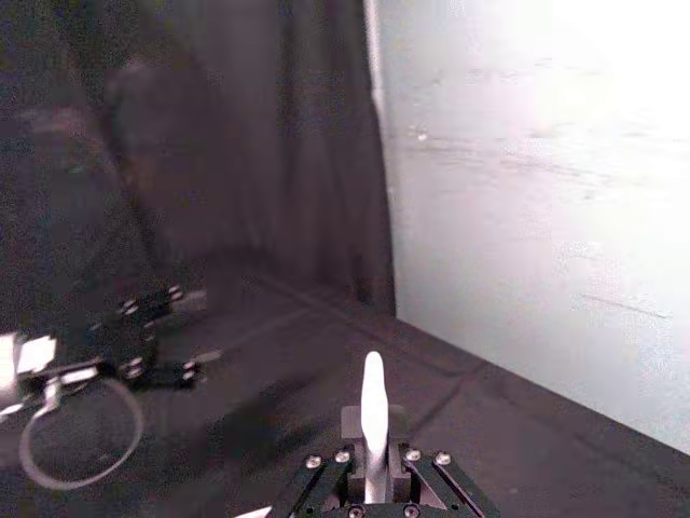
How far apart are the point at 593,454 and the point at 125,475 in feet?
1.350

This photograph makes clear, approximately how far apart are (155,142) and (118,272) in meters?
0.252

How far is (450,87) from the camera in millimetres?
733

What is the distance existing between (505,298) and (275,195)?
497 mm

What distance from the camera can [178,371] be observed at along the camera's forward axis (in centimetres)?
35.1

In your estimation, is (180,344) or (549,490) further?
(180,344)

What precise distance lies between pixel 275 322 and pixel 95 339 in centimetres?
26.1

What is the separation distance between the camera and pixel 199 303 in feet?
1.407

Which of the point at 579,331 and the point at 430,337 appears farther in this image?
the point at 579,331

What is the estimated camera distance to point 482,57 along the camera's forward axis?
670 millimetres

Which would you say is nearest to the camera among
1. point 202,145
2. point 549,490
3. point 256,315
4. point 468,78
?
point 549,490

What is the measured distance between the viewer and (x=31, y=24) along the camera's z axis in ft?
2.031

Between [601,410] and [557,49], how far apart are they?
589 millimetres

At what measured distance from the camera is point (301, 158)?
861 mm

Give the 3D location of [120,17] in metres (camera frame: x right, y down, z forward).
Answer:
(-0.360, -0.388, 0.675)

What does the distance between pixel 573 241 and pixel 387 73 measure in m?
0.460

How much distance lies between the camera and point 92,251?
75.9cm

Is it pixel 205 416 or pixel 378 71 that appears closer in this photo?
pixel 205 416

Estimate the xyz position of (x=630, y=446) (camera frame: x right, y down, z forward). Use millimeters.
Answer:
(240, 157, 354)

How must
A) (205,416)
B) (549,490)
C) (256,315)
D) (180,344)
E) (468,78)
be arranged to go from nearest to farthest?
(549,490), (205,416), (180,344), (256,315), (468,78)

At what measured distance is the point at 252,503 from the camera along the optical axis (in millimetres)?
348

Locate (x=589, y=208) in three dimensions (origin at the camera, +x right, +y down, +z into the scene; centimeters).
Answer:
(36.5, -7.6, 62.9)

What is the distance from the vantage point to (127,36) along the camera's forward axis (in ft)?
2.256
